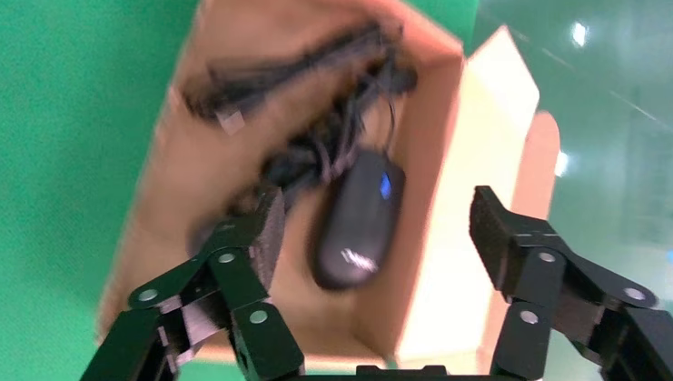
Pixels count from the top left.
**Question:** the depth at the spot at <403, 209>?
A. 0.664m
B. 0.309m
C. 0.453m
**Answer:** B

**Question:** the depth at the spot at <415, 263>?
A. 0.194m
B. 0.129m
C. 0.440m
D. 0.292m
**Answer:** D

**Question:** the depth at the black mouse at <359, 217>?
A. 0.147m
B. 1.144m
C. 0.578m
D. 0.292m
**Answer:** D

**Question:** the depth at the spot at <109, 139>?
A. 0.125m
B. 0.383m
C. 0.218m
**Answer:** C

